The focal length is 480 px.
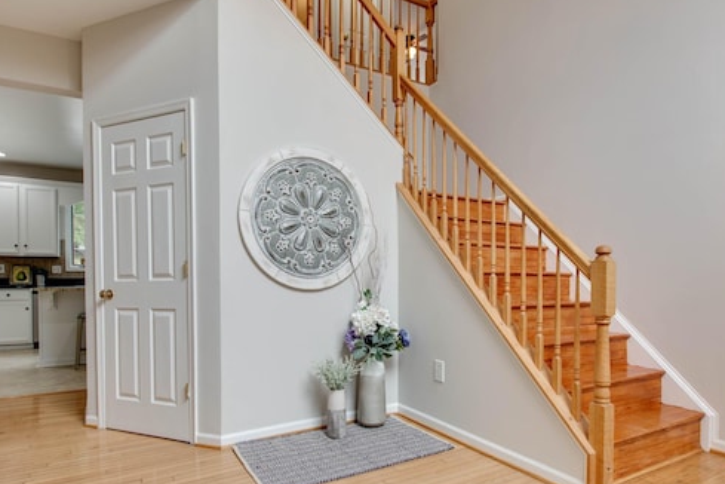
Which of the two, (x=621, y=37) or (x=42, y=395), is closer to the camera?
(x=621, y=37)

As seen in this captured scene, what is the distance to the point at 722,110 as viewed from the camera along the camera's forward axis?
267 centimetres

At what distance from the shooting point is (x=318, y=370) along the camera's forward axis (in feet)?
10.4

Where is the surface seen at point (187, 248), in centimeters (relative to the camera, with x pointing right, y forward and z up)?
(-109, 308, -5)

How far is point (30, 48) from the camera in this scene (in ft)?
11.7

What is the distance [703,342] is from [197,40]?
11.7 ft

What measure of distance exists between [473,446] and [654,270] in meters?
1.60

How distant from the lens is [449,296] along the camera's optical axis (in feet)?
9.92

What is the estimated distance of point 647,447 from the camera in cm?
240

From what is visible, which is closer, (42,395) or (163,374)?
(163,374)

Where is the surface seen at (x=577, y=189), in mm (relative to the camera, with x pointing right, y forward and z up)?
(1593, 3504, 384)

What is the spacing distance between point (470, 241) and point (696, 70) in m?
1.65

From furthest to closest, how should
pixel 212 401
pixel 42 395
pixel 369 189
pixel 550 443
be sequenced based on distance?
1. pixel 42 395
2. pixel 369 189
3. pixel 212 401
4. pixel 550 443

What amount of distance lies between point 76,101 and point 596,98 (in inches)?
192

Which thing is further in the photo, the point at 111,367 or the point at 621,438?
the point at 111,367

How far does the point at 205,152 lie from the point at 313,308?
1193mm

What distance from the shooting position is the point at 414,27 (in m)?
5.69

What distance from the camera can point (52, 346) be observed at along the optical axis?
5.58 metres

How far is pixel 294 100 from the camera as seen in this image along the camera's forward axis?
329 cm

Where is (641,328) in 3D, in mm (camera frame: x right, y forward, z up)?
(1838, 3041, -573)

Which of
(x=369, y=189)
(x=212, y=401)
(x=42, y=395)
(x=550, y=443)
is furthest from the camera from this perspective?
(x=42, y=395)

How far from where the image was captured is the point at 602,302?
6.99ft

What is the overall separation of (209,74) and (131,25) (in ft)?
2.48
